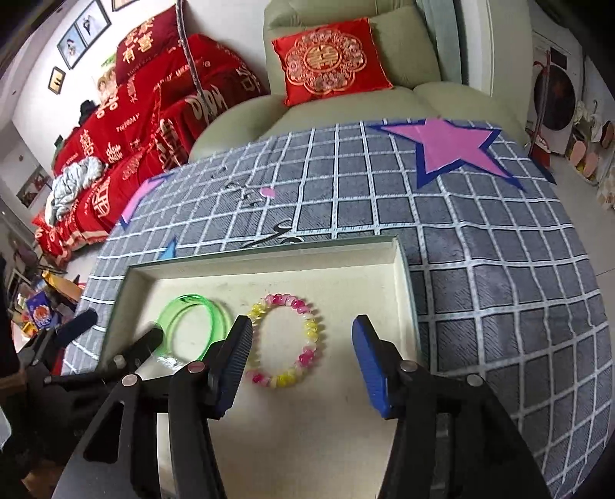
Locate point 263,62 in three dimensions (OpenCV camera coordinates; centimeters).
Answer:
(-24.1, -126.6, 108.5)

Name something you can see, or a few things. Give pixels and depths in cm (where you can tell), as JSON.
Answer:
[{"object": "green bangle", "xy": [191, 301]}, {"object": "bead bracelet", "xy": [284, 299]}, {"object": "cloth", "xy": [499, 268], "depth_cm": 14.8}]

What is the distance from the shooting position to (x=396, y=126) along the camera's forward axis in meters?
0.296

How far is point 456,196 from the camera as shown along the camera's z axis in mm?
200

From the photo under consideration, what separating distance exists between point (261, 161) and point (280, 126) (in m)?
0.430

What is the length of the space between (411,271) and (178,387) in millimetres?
174

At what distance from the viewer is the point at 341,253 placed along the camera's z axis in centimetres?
17.6

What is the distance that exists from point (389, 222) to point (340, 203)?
5.6 centimetres

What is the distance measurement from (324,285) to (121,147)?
1951 mm

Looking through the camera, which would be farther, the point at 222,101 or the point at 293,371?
the point at 222,101

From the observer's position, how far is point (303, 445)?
0.124 metres

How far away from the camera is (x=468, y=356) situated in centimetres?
12.6

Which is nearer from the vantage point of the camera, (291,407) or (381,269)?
(291,407)

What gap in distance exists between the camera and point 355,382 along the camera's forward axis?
0.141m

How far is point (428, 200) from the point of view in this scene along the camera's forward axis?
207 mm

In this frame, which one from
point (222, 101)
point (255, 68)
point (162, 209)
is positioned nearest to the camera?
point (162, 209)

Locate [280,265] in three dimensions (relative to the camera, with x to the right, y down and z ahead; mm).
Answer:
(-17, 2, 195)

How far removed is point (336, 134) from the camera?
0.316 m
